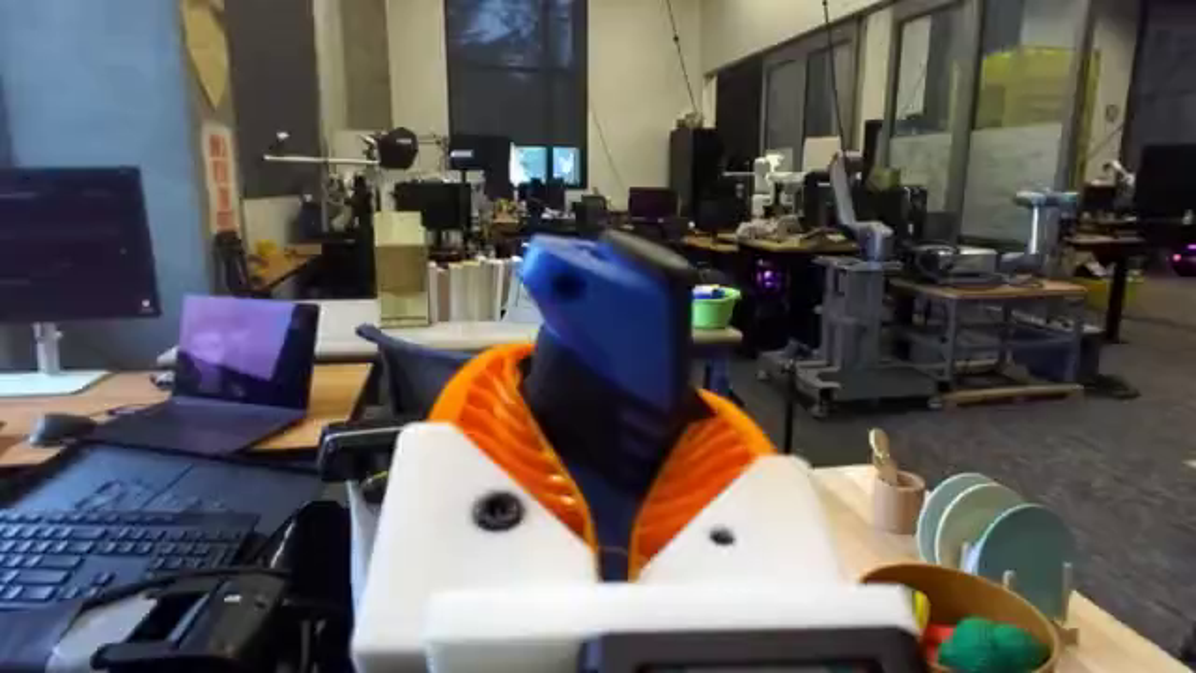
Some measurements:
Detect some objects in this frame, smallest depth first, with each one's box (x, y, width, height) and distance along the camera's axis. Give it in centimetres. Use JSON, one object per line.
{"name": "wooden bowl", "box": [861, 563, 200, 110], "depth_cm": 57.0}
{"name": "pastel plate", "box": [974, 505, 102, 116], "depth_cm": 63.6}
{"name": "pastel plate", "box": [934, 482, 88, 86], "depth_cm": 67.9}
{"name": "pastel plate", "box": [916, 473, 76, 90], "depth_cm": 69.4}
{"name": "black keyboard", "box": [0, 510, 258, 99], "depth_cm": 70.0}
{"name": "wooden utensil cup", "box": [873, 471, 52, 64], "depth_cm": 83.0}
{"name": "black computer mouse", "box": [28, 413, 69, 34], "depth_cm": 122.4}
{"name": "black keyboard", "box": [90, 398, 215, 56], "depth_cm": 135.6}
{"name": "laptop", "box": [90, 295, 230, 161], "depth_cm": 147.7}
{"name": "black monitor", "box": [0, 168, 161, 228], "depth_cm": 152.9}
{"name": "black monitor", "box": [392, 181, 77, 49], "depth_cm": 491.1}
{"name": "black monitor", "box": [693, 176, 60, 58], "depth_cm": 610.1}
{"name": "black monitor", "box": [628, 187, 50, 34], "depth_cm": 660.6}

